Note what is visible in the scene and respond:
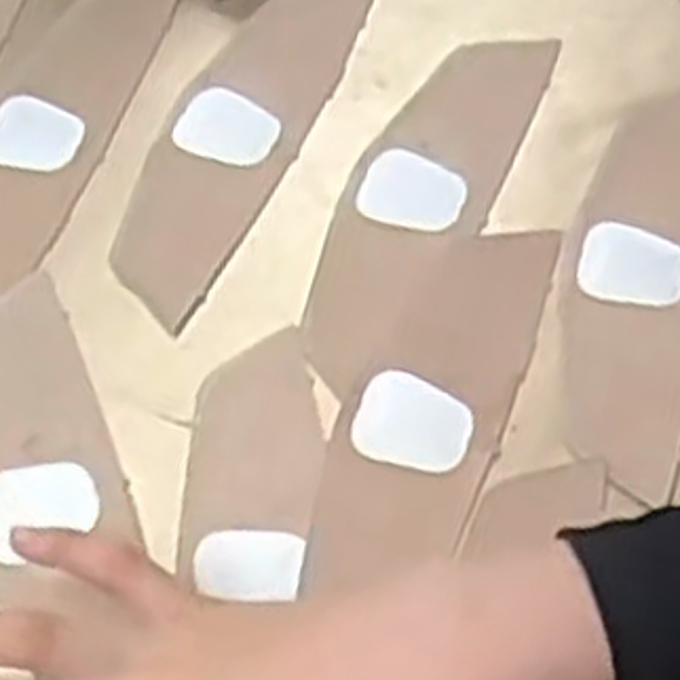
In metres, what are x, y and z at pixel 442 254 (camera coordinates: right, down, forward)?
(0.037, -0.031, 0.539)

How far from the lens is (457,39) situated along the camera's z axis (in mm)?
591

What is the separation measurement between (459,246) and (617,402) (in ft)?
0.27

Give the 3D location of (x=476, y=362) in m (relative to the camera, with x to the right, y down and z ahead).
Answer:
(0.047, 0.008, 0.515)

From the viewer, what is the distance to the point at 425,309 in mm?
530

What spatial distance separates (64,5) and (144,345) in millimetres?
167

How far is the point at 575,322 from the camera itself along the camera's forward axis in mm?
523

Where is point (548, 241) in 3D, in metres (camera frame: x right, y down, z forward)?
(0.075, -0.036, 0.536)

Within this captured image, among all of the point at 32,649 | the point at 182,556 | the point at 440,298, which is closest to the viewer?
the point at 32,649

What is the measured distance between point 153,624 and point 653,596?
0.478 feet

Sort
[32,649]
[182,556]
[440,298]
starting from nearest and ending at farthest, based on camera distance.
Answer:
1. [32,649]
2. [182,556]
3. [440,298]

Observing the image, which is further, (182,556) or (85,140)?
(85,140)

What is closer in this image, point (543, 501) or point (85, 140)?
point (543, 501)

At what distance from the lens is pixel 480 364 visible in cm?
51.5

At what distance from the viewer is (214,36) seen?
59.3 cm

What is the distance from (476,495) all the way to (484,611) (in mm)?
84

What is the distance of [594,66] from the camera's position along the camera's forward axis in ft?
1.92

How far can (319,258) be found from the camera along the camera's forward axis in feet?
1.78

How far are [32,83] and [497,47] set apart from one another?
0.19 m

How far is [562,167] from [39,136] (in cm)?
20.2

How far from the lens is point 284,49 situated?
0.59 metres

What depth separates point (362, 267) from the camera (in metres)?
0.54

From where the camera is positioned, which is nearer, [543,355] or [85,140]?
[543,355]
